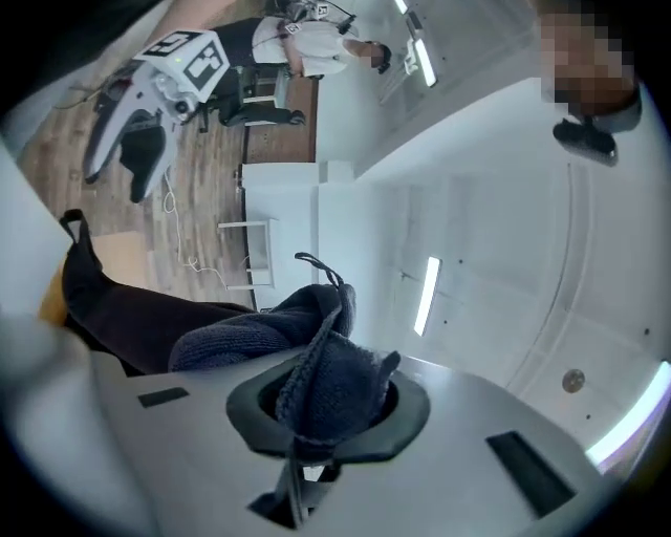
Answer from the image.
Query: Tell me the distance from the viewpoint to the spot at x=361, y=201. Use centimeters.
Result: 293.7 cm
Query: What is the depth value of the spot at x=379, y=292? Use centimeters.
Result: 350.5 cm
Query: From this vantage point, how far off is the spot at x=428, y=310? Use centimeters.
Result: 198.2 cm
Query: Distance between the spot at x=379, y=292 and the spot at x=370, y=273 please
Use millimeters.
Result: 520 mm
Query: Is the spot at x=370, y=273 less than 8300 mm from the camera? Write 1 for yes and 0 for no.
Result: 1
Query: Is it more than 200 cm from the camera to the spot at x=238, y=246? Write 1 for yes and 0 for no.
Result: 1
